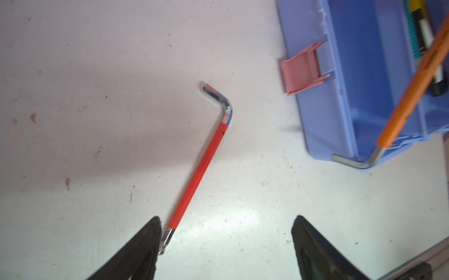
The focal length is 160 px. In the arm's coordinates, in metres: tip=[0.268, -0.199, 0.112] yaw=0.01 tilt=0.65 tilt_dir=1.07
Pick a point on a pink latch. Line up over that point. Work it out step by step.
Pink latch: at (300, 68)
Spot straight below the gripper: (195, 191)
Offset right in the picture ≈ 0.136 m
Offset up in the picture ≈ 0.150 m
Picture right, in the arm's axes = (cos(yaw), sin(yaw)) = (cos(0.01), sin(0.01)) = (1.000, 0.010)
Picture up, in the arm's axes = (-sin(yaw), cos(yaw)) = (-0.010, 1.000)
Move = offset right · picture right + offset up · picture up = 0.136 · (1.000, 0.010) + 0.150 · (-0.010, 1.000) = (0.135, 0.151) m
New position = tip + move = (0.268, -0.199) + (0.135, 0.151) = (0.403, -0.048) m
Length of the move = √(0.135² + 0.151²) = 0.203 m
Already lined up (within 0.02 m)? 0.203 ≥ 0.02, so no
